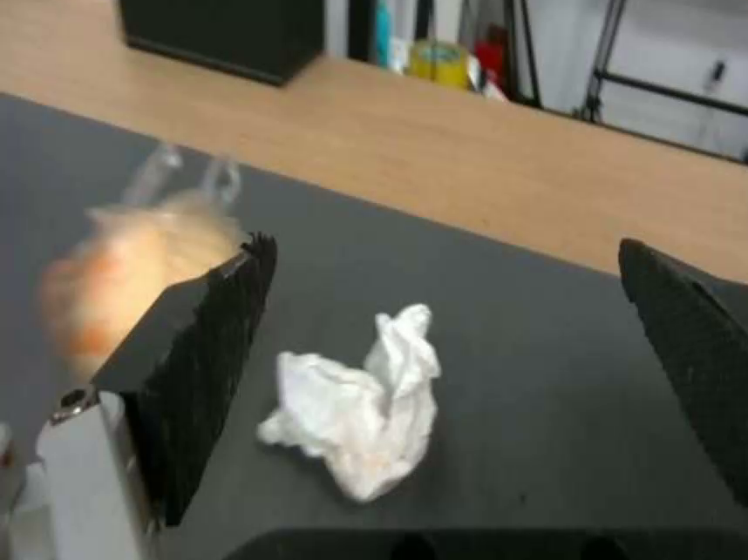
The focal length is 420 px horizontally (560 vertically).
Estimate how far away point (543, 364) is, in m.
0.254
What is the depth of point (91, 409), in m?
0.067
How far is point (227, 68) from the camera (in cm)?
46.3
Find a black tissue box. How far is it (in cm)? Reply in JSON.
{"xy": [236, 13], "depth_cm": 45.8}
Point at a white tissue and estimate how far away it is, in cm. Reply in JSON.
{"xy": [364, 420], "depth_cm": 17.7}
